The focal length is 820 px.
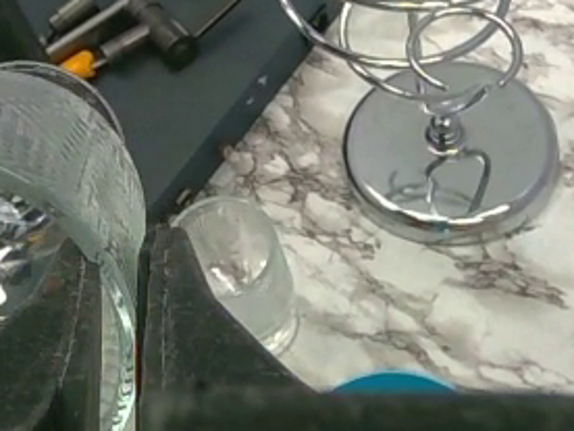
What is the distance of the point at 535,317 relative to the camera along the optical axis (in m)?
0.541

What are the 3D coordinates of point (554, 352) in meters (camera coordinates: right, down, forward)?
(0.160, 0.082, 0.529)

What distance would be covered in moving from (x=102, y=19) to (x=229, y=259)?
0.270 m

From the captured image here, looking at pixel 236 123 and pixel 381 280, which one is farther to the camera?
pixel 236 123

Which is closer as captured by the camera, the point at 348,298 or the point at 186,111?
the point at 348,298

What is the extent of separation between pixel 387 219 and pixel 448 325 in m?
0.082

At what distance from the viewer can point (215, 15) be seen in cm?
62.3

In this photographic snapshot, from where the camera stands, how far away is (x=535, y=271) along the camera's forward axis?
0.555m

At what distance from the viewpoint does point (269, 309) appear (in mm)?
509

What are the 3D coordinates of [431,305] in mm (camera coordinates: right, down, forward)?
(92, 57, 555)

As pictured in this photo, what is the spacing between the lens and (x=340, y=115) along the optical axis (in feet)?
2.101

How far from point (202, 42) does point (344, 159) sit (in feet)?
0.493

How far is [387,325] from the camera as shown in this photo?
554 millimetres

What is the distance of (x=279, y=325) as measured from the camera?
1.778ft

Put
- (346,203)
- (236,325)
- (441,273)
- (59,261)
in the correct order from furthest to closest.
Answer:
(346,203) → (441,273) → (59,261) → (236,325)

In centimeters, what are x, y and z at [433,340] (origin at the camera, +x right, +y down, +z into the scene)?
(9.1, 7.8, 54.4)

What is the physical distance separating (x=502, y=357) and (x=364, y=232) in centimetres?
12.1

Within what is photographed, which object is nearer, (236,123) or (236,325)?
(236,325)

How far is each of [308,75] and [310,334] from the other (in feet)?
0.716

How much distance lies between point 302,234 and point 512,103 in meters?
0.173

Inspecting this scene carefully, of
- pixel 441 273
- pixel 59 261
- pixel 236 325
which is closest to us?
pixel 236 325

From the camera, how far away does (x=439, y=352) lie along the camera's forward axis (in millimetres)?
539

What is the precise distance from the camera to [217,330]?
0.098 meters
